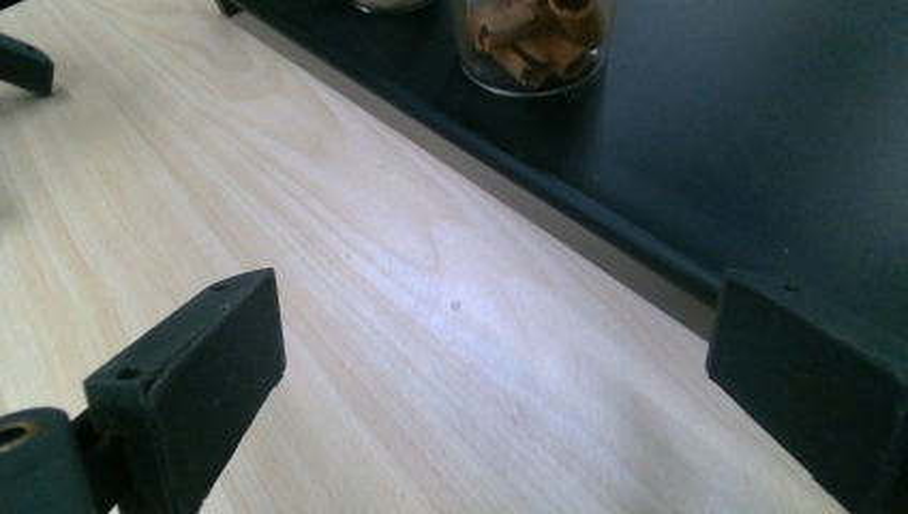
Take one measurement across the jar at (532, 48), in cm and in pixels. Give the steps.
Real span ≈ 5.8 cm
Endpoints: (459, 48), (604, 48)
Span in the image = 604 − 459 = 145 px
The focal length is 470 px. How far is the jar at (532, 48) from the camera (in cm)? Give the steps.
Distance from the camera = focal length × real span ÷ span in the image = 470 × 5.8 ÷ 145 = 18.8 cm
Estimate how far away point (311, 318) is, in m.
0.15
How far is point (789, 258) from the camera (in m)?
0.14
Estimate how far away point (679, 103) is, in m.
0.17
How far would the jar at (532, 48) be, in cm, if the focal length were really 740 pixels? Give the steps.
Distance from the camera = focal length × real span ÷ span in the image = 740 × 5.8 ÷ 145 = 29.6 cm
